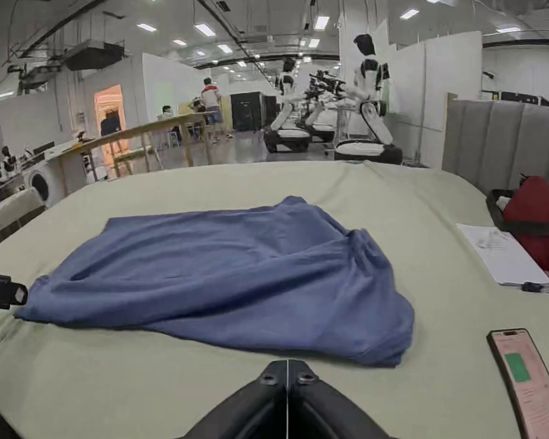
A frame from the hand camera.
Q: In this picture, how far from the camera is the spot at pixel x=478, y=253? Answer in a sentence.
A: Seen from the camera, the spot at pixel x=478, y=253 lies at a depth of 35 centimeters.
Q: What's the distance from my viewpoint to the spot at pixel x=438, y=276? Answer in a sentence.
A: The z-distance from the camera to the spot at pixel x=438, y=276 is 31 centimeters.
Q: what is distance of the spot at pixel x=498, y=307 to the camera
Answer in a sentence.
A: From the viewpoint of this photo, the spot at pixel x=498, y=307 is 23 centimeters away.
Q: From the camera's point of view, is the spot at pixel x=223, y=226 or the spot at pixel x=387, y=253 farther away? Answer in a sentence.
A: Out of the spot at pixel x=387, y=253 and the spot at pixel x=223, y=226, the one further from the camera is the spot at pixel x=223, y=226.
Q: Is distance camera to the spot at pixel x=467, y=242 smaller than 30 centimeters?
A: no
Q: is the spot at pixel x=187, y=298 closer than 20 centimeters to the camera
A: no
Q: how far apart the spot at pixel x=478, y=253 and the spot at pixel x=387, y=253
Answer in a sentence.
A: In the real scene, the spot at pixel x=478, y=253 and the spot at pixel x=387, y=253 are separated by 19 centimeters, point to point.
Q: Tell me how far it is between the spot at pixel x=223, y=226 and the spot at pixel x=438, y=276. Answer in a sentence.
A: The distance from the spot at pixel x=223, y=226 to the spot at pixel x=438, y=276 is 40 centimeters.
